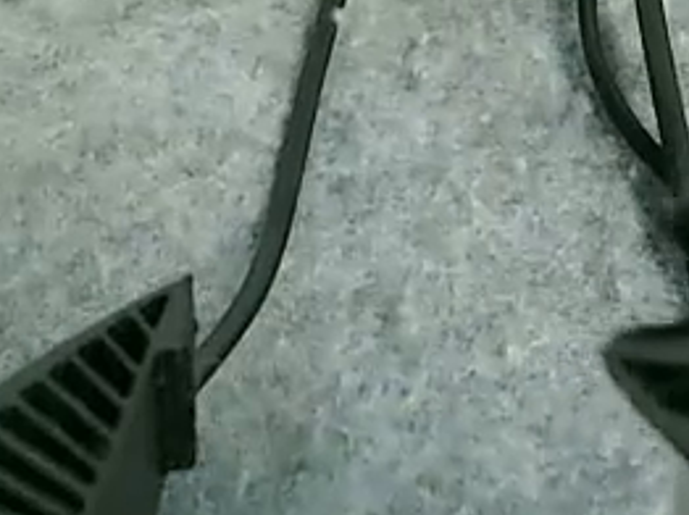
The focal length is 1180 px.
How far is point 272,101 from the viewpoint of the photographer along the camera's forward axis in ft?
0.862

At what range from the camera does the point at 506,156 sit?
0.247m

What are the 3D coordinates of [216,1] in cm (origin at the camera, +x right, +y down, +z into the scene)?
(-3.0, -6.1, 27.9)

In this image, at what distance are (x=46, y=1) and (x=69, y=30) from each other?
13 mm

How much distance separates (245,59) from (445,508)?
4.38 inches

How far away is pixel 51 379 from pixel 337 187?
145 millimetres

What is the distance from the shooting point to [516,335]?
229mm

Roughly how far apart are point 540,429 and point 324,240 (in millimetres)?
57

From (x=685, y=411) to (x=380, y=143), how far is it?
164 millimetres

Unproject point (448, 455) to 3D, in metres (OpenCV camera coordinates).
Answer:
(0.018, 0.035, 0.220)

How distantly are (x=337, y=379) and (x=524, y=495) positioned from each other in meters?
0.040

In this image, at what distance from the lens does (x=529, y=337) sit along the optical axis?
0.750 feet

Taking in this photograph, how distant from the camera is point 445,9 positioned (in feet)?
0.877

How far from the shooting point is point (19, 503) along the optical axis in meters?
0.096

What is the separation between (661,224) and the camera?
0.772 ft

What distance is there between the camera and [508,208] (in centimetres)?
24.2

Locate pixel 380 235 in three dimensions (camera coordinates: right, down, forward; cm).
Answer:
(0.7, -0.5, 24.3)

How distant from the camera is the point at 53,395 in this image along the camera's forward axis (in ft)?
0.352
